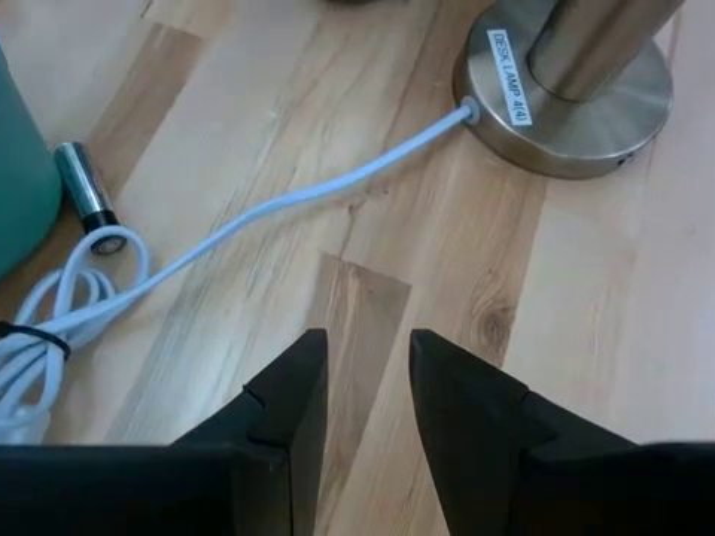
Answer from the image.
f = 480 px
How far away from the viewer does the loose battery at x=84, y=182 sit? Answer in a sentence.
From where the picture was taken, the loose battery at x=84, y=182 is about 18.7 cm away.

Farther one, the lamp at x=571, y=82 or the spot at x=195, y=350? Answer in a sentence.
Ranking the lamp at x=571, y=82 and the spot at x=195, y=350 by depth, the farther comes out as the lamp at x=571, y=82.

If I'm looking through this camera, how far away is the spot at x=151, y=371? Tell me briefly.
The depth at the spot at x=151, y=371 is 17.9 cm.

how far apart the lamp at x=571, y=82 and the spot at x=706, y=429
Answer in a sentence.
Measured in 3D, the distance from the lamp at x=571, y=82 to the spot at x=706, y=429 is 15.2 cm.

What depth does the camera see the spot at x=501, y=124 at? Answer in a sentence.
The range from the camera to the spot at x=501, y=124 is 21.9 cm.

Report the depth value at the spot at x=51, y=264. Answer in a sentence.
In this image, the depth of the spot at x=51, y=264 is roughly 18.7 cm.

